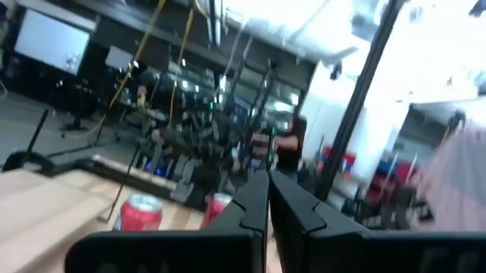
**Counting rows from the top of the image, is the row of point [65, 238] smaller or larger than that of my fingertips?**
larger

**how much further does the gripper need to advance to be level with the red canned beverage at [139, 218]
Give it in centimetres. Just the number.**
20.3

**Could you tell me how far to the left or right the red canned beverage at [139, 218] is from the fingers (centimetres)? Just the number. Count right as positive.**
-16.8

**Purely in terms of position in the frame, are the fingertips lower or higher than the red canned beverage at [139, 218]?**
higher

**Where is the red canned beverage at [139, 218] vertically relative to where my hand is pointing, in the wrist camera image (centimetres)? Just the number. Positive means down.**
18.0

